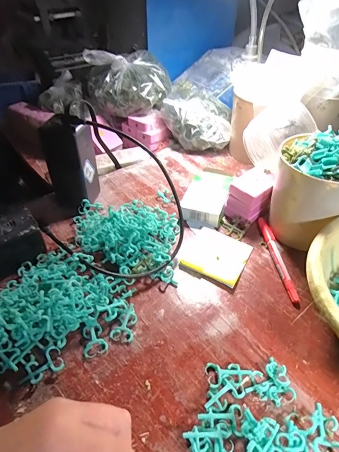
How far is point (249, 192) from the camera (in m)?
0.421
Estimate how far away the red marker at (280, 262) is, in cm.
39.2
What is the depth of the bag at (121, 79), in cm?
58.8
